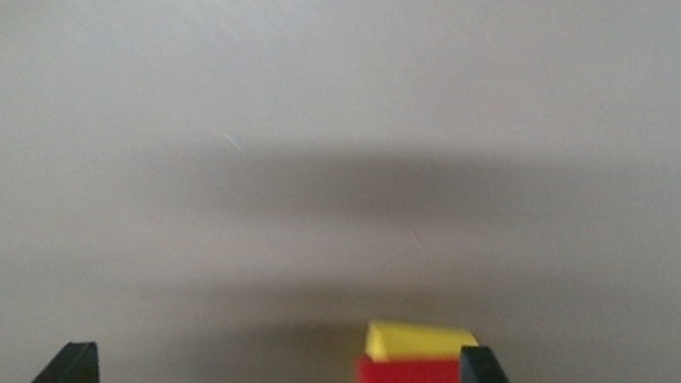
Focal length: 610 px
<question>From the camera, how far is the yellow block? Measure in mm. Number only.</question>
<answer>283</answer>
<question>Is my end effector aligned on the yellow block inside 40 millimeters? True or false?</question>
<answer>False.</answer>
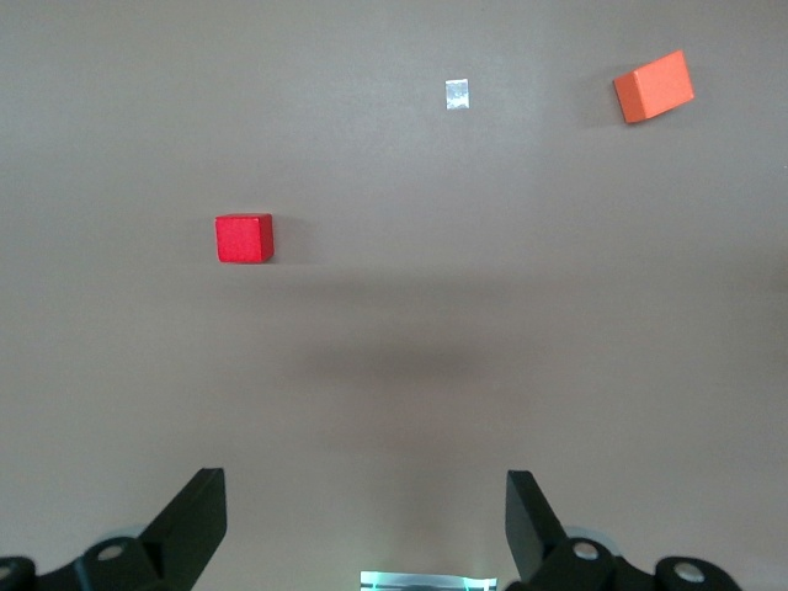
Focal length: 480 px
<question>From the camera, how far is the red block located at column 244, row 234? Measure in mm. Number only.</question>
<answer>512</answer>
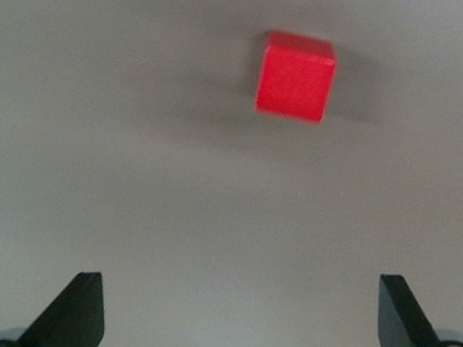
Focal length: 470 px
<question>From the camera, how far is the red block? Measure in mm. Number only.</question>
<answer>314</answer>
